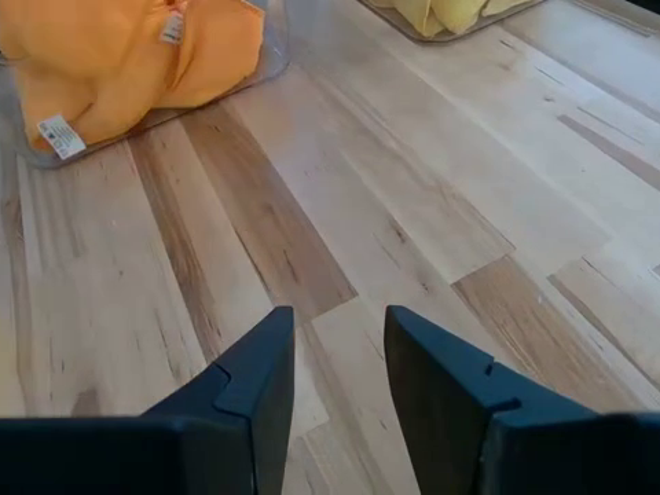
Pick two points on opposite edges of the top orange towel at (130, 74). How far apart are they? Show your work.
Real size ≈ 16.7 cm
Edge pixels: (15, 74), (249, 74)
Apparent size = 249 − 15 = 234 px
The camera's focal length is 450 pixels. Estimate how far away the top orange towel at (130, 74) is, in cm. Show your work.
Depth = focal length × real size / apparent size = 450 × 16.7 / 234 = 32.1 cm
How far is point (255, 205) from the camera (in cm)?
29.4
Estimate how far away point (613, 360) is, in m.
0.203
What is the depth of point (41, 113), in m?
0.326
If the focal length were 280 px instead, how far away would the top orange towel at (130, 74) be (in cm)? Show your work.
Depth = focal length × real size / apparent size = 280 × 16.7 / 234 = 20.0 cm
